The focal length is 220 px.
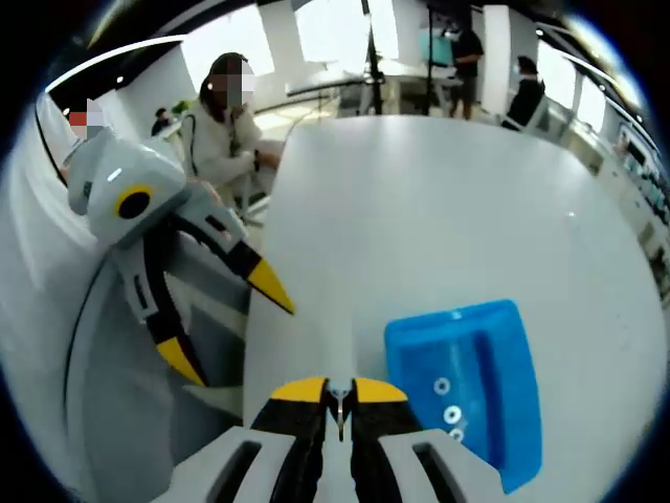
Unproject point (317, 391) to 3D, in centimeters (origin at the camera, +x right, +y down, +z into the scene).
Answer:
(-0.9, 5.2, 8.4)

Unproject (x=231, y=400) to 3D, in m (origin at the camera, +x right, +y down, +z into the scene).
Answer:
(-0.120, 0.149, 0.199)

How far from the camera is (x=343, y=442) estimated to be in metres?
0.156

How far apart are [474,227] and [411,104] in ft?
7.680

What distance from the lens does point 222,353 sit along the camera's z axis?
0.215 m

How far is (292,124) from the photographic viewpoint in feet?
8.047

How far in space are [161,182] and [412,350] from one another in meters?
0.244

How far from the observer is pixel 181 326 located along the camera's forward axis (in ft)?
0.461

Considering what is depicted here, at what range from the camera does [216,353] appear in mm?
209

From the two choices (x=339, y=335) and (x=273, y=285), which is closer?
(x=273, y=285)

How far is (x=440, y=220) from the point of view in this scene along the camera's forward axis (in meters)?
0.285

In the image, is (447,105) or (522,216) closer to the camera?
(522,216)

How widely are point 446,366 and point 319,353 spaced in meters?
0.125

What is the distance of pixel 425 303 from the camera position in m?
0.223

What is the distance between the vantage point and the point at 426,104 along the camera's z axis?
1.365 metres

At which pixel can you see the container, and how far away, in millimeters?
[492, 420], 137 millimeters

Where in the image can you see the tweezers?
(337, 412)

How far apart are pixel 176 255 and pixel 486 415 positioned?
0.348m

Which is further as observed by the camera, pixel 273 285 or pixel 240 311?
pixel 240 311
